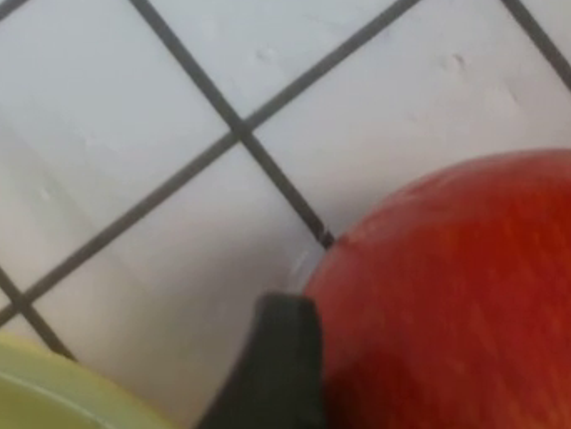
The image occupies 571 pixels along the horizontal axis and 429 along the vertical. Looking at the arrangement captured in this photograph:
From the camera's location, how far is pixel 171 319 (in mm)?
175

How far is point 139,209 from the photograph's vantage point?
0.172m

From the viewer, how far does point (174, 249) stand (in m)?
0.173

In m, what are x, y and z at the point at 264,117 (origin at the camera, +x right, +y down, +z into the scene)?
(-0.004, -0.016, 0.170)

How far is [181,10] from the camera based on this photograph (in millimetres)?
168

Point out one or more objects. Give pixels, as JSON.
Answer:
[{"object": "apple", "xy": [556, 349]}]

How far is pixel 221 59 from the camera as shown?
6.65 inches

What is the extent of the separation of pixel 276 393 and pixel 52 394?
0.090 metres

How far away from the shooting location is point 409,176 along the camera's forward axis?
17.3cm

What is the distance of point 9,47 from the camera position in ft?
0.551

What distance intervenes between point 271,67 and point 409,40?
0.024m

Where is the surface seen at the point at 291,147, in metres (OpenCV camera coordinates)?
(0.001, -0.011, 0.171)

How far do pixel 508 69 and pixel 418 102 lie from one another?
0.016 m

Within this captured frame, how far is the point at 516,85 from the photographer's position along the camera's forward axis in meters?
0.172

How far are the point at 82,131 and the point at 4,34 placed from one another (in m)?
0.021
